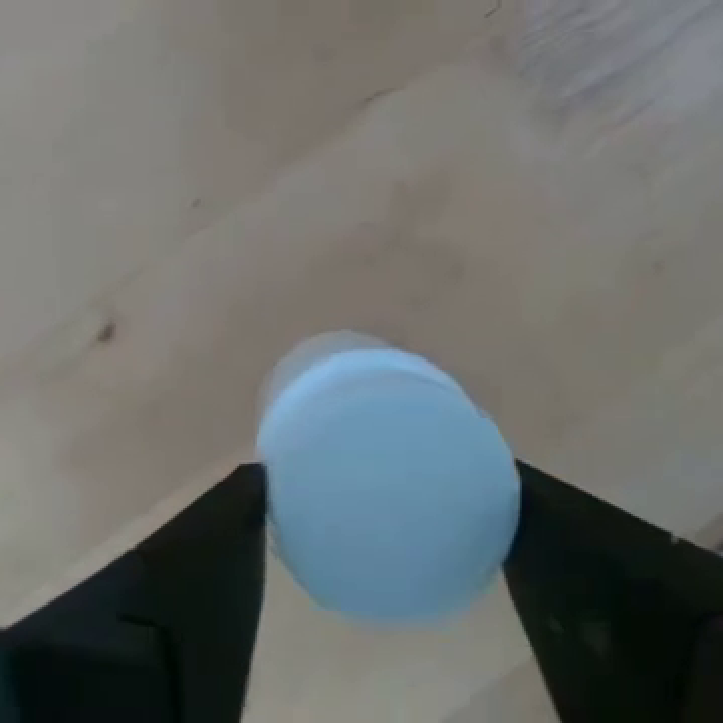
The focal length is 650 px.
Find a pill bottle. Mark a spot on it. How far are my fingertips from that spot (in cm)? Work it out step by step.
Where the fingertips would meet: pixel (375, 481), depth ~ 11.0 cm
Pill bottle: pixel (388, 483), depth ~ 9.2 cm
Forward = object depth - fingertip depth = 9.2 - 11.0 = -1.8 cm
Right of the fingertips ~ 0.0 cm
Down from the fingertips ~ -0.3 cm
Distance = sqrt(forward**2 + right**2 + down**2) = sqrt((-1.8)**2 + 0.0**2 + (-0.3)**2) = 1.8 cm
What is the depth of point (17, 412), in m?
0.151
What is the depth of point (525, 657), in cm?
17.3
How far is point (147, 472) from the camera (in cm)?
15.6
